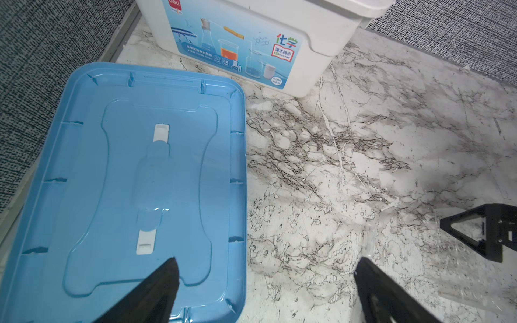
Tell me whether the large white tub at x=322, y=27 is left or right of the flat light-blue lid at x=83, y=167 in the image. right
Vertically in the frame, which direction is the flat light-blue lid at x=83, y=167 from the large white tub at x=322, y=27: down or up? down
